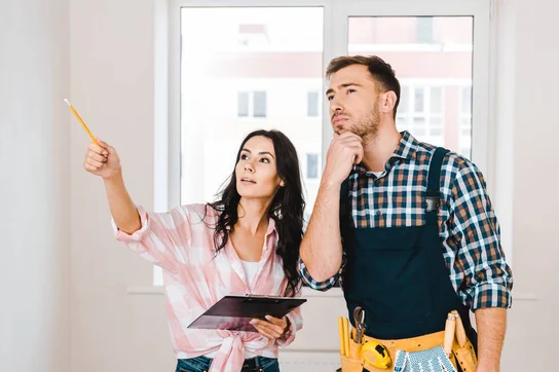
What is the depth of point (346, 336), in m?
1.982
